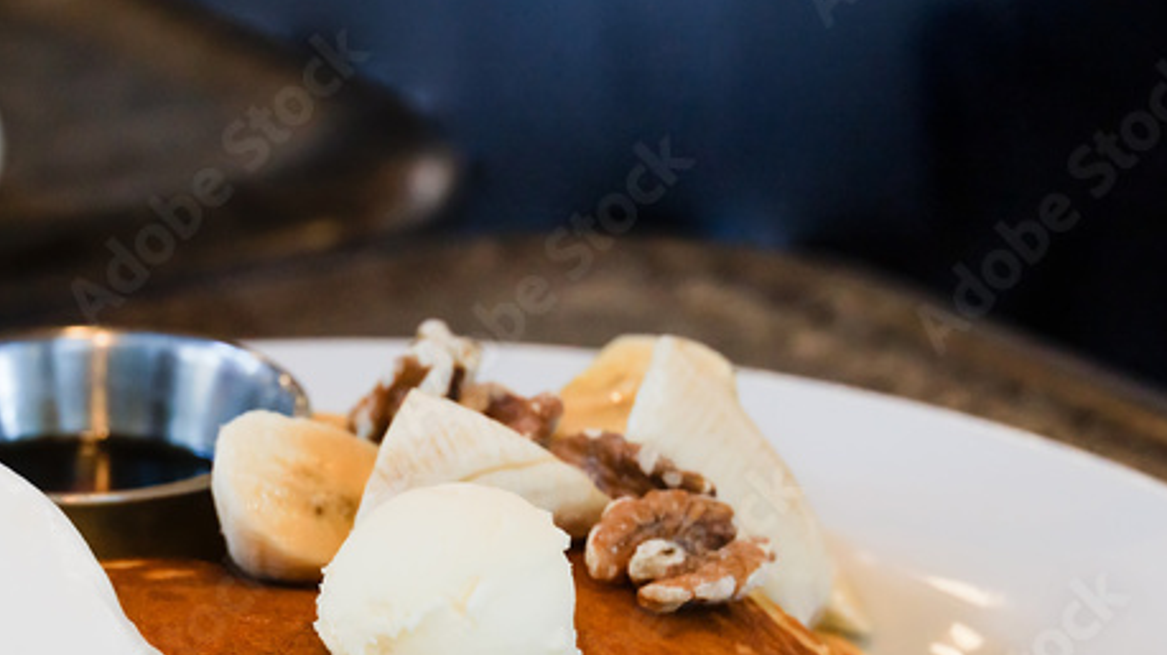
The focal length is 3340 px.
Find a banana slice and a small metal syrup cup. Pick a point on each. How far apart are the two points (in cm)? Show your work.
Banana slice: pixel (735, 467), depth ≈ 47.5 cm
Small metal syrup cup: pixel (87, 414), depth ≈ 52.2 cm
Offset across the image ≈ 9.7 cm
Depth offset = 52.2 - 47.5 = 4.7 cm
Straight-line distance = sqrt(offset across the image^2 + depth offset^2) = sqrt(9.7^2 + 4.7^2) = 10.8 cm
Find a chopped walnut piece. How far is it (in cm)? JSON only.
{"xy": [676, 549], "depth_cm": 45.3}
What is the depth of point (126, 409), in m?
0.524
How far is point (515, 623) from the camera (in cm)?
41.5
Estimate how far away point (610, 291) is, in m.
0.642
